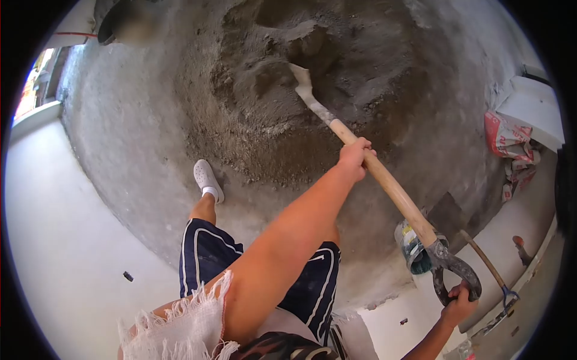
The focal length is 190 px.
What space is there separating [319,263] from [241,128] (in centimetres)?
59.0

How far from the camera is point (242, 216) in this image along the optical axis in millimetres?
1085

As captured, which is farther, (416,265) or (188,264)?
(416,265)

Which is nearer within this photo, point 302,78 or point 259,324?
point 259,324

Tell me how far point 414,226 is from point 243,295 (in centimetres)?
34.0

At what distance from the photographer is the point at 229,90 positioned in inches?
26.52

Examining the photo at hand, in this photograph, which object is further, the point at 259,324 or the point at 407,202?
the point at 407,202

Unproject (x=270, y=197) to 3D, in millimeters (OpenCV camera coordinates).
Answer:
(-99, 31, 1024)

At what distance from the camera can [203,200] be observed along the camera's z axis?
814 millimetres

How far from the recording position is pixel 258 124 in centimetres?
69.9

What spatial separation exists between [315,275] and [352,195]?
0.591 metres

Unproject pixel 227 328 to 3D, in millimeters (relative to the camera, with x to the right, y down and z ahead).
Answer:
(-57, 129, 131)

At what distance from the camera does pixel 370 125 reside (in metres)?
0.699

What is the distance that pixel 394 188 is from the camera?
0.357m

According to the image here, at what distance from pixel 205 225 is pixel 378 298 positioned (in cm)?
182.9

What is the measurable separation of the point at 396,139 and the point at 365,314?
1.844 metres

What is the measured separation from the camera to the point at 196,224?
0.595 meters

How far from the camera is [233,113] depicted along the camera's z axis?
69.8 centimetres

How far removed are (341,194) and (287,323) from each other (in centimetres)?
27.2

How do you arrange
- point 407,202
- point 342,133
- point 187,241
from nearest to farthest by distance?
point 407,202
point 342,133
point 187,241

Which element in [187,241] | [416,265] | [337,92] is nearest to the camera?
[187,241]

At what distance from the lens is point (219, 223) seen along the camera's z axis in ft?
3.708

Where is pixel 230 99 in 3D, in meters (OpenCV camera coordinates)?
(-0.247, -0.394, 0.692)
